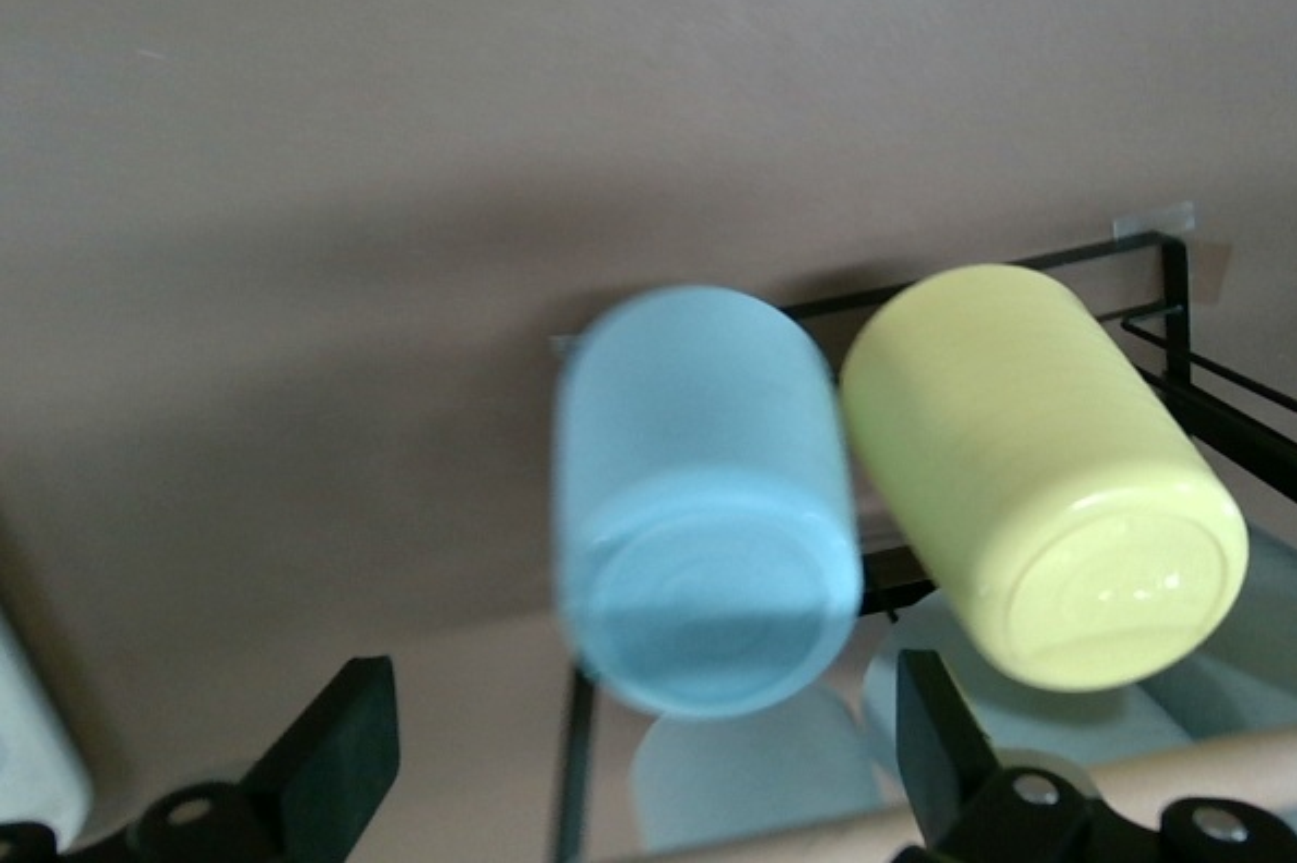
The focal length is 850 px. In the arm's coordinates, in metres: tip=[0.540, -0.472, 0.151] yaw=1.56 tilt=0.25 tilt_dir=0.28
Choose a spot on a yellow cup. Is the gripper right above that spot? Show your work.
Yellow cup: at (1038, 471)
Going straight down, the gripper lands at: (650, 622)
Gap right in the picture ≈ 0.077 m
Gap up in the picture ≈ 0.036 m
Picture right, in the arm's axes = (cos(yaw), sin(yaw)) = (cos(1.56), sin(1.56)) = (0.011, 1.000)
Picture up, in the arm's axes = (-sin(yaw), cos(yaw)) = (-1.000, 0.011)
Move = gap right · picture right + gap up · picture up = 0.077 · (0.011, 1.000) + 0.036 · (-1.000, 0.011) = (-0.035, 0.077) m
Target = tip + move = (0.540, -0.472) + (-0.035, 0.077) = (0.505, -0.395) m
Distance to move = √((-0.035)² + 0.077²) = 0.085 m
Lined up (within 0.02 m)? 0.085 ≥ 0.02, so no
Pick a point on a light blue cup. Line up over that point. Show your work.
Light blue cup: at (698, 513)
Going straight down, the gripper lands at: (650, 622)
Gap right in the picture ≈ 0.011 m
Gap up in the picture ≈ 0.026 m
Picture right, in the arm's axes = (cos(yaw), sin(yaw)) = (cos(1.56), sin(1.56)) = (0.011, 1.000)
Picture up, in the arm's axes = (-sin(yaw), cos(yaw)) = (-1.000, 0.011)
Move = gap right · picture right + gap up · picture up = 0.011 · (0.011, 1.000) + 0.026 · (-1.000, 0.011) = (-0.026, 0.011) m
Target = tip + move = (0.540, -0.472) + (-0.026, 0.011) = (0.514, -0.461) m
Distance to move = √((-0.026)² + 0.011²) = 0.028 m
Lined up already (within 0.02 m)? 0.028 ≥ 0.02, so no
